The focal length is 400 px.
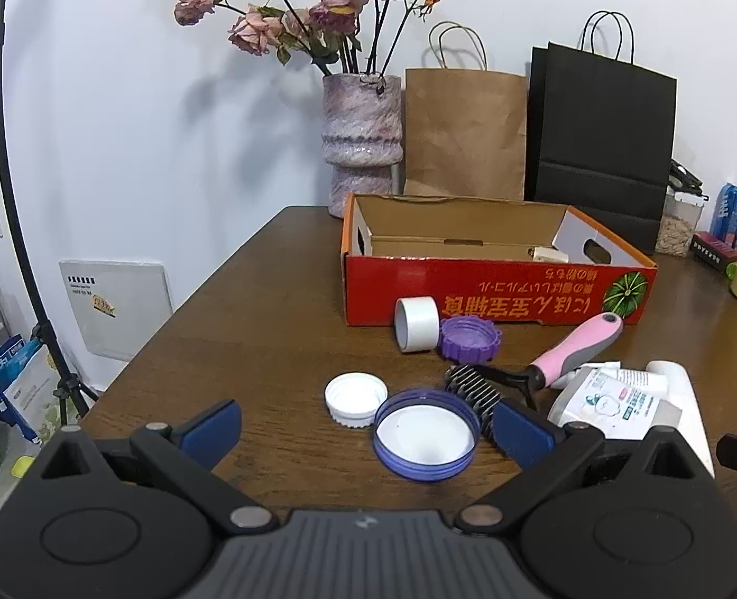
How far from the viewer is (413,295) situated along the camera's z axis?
1.123 ft

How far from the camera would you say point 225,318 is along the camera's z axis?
0.371m

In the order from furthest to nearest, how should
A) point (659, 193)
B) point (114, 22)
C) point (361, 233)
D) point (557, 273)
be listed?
1. point (114, 22)
2. point (659, 193)
3. point (361, 233)
4. point (557, 273)

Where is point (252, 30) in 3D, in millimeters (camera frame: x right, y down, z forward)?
(-151, -352, 413)

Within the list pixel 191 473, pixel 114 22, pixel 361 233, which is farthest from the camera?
pixel 114 22

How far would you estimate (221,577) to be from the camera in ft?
0.138

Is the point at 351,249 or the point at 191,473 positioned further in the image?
the point at 351,249

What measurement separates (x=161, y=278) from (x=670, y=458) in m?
1.001

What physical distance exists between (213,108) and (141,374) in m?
0.606

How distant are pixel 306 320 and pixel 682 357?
1.289ft

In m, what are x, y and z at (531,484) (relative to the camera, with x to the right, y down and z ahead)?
(0.033, 0.037, 0.068)

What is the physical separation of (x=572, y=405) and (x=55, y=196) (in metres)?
1.216

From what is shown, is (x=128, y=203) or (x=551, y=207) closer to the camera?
(x=551, y=207)

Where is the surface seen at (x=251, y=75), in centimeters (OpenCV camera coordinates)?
(-22.2, -42.9, 64.4)

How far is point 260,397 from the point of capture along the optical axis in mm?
276

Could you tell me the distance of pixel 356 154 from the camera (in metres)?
0.571

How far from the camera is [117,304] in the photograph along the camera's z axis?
36.87 inches

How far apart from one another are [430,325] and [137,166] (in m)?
0.800

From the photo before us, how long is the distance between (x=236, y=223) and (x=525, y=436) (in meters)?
0.788

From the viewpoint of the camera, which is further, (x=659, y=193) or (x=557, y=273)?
(x=659, y=193)

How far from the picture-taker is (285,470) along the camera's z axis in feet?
0.722

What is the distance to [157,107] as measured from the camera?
0.687m

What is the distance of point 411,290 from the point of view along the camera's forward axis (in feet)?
1.115
